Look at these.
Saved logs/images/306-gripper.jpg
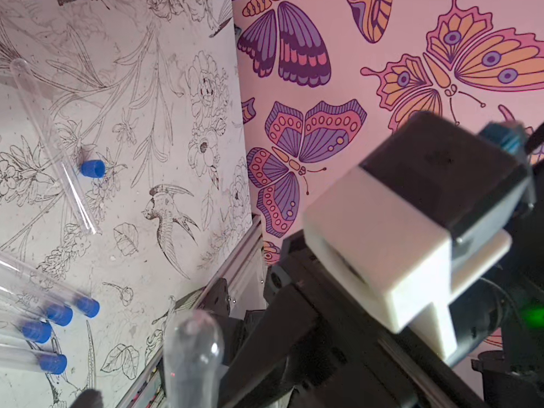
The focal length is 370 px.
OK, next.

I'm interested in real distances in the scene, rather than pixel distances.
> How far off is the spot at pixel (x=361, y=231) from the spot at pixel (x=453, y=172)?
0.026 metres
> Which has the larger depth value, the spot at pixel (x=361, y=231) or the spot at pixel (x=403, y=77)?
The spot at pixel (x=403, y=77)
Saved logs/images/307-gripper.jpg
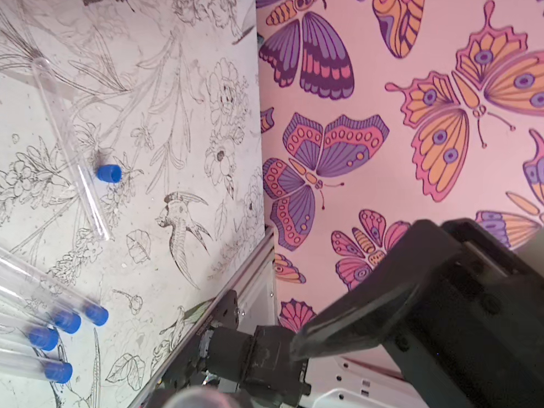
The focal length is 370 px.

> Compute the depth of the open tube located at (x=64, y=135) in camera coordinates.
0.272 metres
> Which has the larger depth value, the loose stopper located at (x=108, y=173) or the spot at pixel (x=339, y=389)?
The spot at pixel (x=339, y=389)
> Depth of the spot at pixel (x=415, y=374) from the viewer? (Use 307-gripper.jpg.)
0.194 metres
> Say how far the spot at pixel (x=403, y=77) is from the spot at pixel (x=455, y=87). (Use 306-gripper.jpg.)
0.073 metres
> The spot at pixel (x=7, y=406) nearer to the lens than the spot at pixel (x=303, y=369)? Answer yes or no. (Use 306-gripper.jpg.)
No
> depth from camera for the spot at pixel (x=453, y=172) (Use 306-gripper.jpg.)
0.103 metres
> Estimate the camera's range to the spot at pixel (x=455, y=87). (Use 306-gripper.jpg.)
0.622 metres
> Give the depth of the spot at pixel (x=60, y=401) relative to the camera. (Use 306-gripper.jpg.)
0.305 metres
